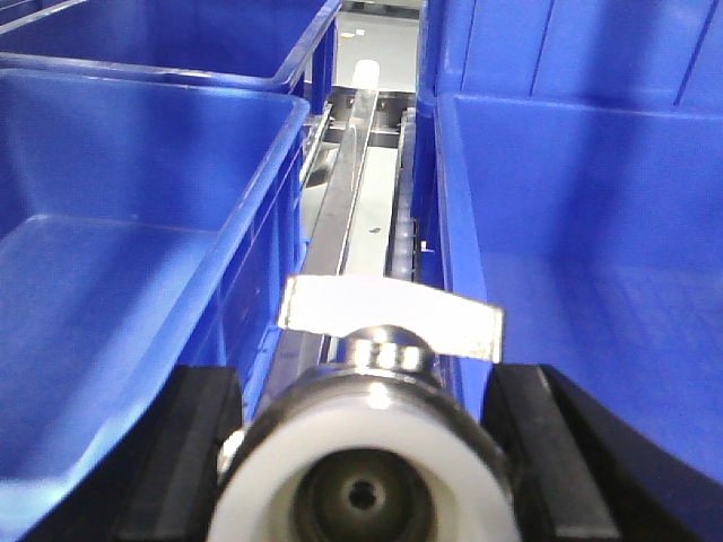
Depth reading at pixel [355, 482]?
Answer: 107 millimeters
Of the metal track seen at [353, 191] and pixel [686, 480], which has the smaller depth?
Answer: pixel [686, 480]
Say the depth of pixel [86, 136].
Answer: 550 millimeters
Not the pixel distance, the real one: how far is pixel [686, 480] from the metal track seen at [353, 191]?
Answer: 611 millimeters
